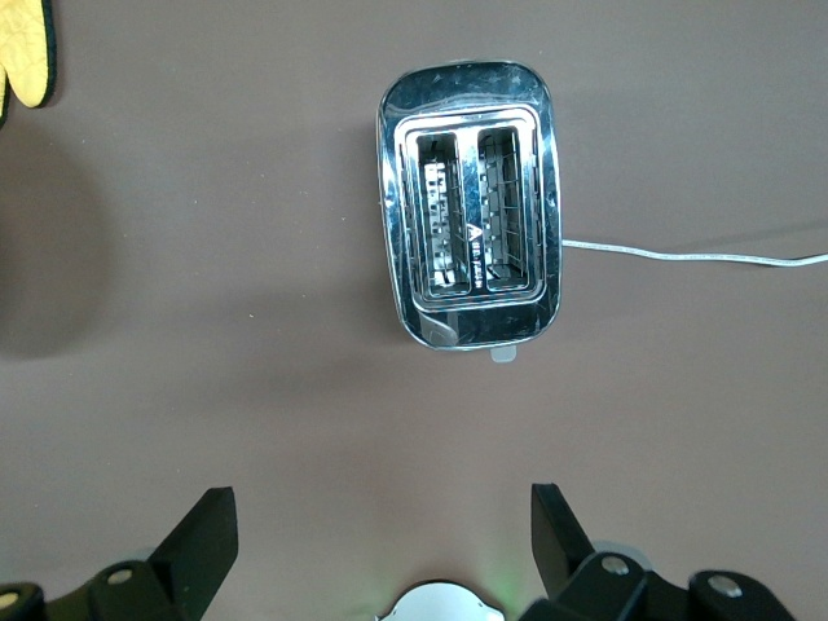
The TCP reaches the toaster @ [468, 199] after a tool-frame translation of 0.058 meters right, 0.125 meters up and 0.285 meters forward.
